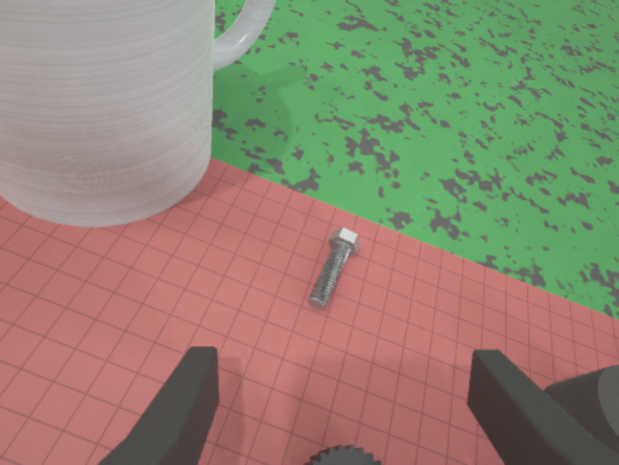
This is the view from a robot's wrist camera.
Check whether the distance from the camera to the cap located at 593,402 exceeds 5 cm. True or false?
true
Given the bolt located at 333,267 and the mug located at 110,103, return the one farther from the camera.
bolt
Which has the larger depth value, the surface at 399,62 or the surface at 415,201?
surface at 399,62
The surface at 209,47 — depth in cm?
10.8
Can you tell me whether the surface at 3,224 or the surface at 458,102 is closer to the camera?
surface at 3,224
